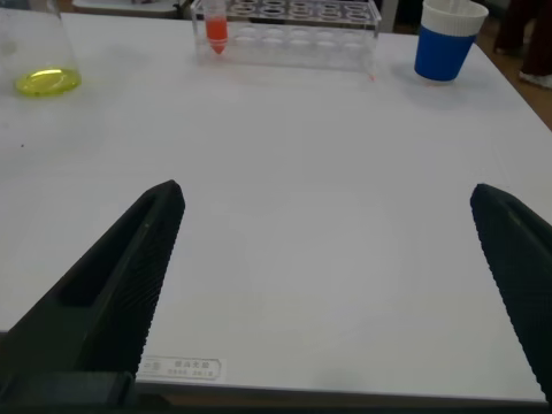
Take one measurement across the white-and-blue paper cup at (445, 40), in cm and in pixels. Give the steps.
Real size ≈ 6.5 cm
Opposite edges: (418, 37), (472, 44)
Size in pixels = √((472 − 418)² + (44 − 37)²) = 54 px
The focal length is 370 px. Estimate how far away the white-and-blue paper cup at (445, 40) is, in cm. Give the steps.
Depth = focal length × real size ÷ size in pixels = 370 × 6.5 ÷ 54 = 44.5 cm
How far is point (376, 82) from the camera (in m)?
0.496
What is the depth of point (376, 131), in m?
0.410
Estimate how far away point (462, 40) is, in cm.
44.9
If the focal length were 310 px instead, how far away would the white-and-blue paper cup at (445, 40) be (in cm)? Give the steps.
Depth = focal length × real size ÷ size in pixels = 310 × 6.5 ÷ 54 = 37.3 cm
